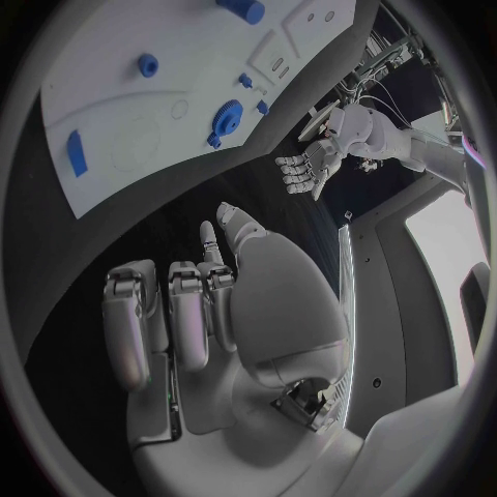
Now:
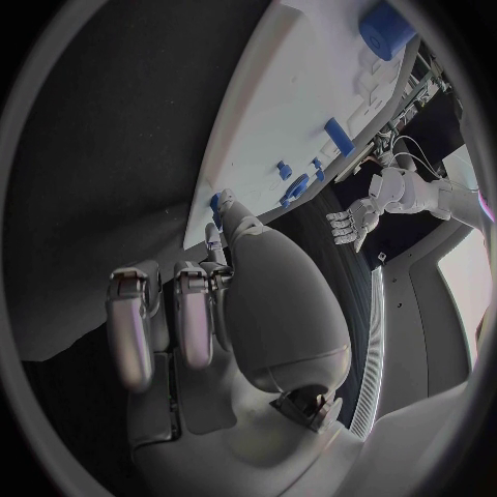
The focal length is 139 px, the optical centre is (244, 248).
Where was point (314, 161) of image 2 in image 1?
[241, 78]
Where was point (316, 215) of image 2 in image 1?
[278, 175]
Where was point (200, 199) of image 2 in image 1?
[58, 147]
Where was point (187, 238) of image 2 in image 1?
[75, 204]
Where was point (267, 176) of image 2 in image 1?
[137, 86]
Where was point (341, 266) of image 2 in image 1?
[306, 225]
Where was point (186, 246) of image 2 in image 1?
[82, 216]
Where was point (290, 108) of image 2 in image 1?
out of view
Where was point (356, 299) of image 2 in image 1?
[324, 256]
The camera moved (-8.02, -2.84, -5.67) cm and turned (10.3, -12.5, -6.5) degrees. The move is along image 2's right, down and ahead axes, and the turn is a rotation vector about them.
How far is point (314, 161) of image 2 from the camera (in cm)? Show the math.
Same point in image 1: (241, 78)
Lens distortion: too large to triangulate
Depth ~ 22.1 cm
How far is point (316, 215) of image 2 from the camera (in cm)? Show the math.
Same point in image 1: (278, 175)
Lens distortion: too large to triangulate
Depth ~ 139.4 cm
